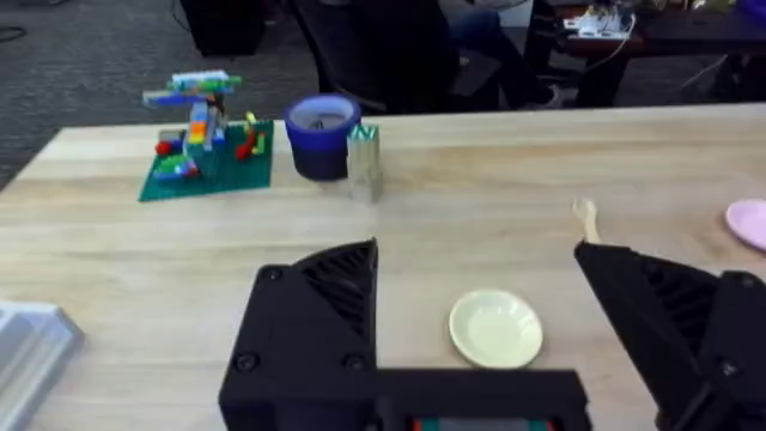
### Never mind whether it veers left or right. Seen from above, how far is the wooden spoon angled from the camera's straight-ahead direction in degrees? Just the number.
4

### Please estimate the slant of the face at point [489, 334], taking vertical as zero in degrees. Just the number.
88

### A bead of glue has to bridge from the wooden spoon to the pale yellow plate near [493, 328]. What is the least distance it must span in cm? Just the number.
12

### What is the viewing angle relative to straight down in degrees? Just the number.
47

